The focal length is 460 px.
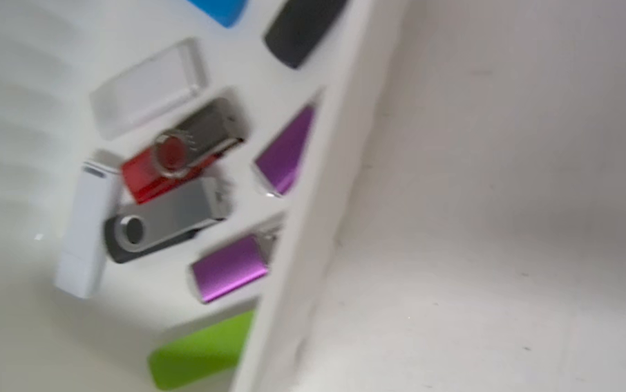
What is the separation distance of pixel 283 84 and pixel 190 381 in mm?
121

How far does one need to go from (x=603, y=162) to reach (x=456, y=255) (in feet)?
0.19

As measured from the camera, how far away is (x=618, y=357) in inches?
5.66

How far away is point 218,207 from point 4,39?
0.11m

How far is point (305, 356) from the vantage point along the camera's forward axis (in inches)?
7.29

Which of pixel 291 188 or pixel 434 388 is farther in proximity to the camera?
pixel 291 188

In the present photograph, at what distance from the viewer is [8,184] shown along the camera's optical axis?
234 mm

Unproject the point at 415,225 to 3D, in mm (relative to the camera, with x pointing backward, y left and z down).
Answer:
(-174, -40, 11)

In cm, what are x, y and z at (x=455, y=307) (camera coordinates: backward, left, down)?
(-16.6, -5.4, 3.9)

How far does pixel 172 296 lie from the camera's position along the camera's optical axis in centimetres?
21.0

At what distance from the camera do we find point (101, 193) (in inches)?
8.86

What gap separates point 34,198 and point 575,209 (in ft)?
0.77

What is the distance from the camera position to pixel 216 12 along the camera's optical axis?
0.673 ft

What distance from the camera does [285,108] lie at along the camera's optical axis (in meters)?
0.20

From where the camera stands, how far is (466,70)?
17.3 centimetres

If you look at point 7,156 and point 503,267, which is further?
point 7,156

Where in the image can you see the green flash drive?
[200,351]

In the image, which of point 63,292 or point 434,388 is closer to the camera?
point 434,388
